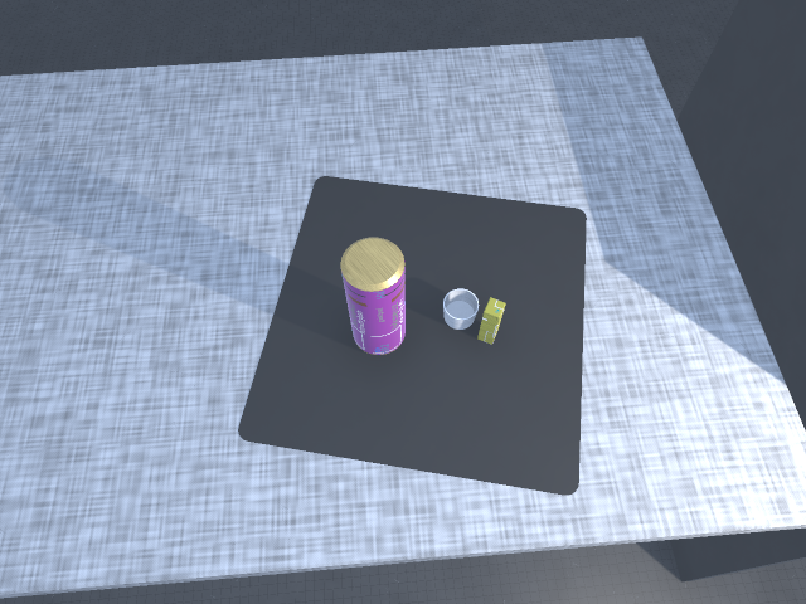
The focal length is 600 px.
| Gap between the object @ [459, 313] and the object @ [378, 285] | 4.0 cm |
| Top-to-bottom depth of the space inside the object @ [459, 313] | 2.0 cm |
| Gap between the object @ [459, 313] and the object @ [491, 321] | 0.9 cm |
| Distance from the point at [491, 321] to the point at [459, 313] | 5.7 cm |
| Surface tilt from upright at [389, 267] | 89 degrees |
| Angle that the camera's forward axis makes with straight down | 29 degrees |
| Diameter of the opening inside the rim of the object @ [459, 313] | 3.3 cm |
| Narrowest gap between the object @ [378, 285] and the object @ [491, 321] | 7.3 cm |
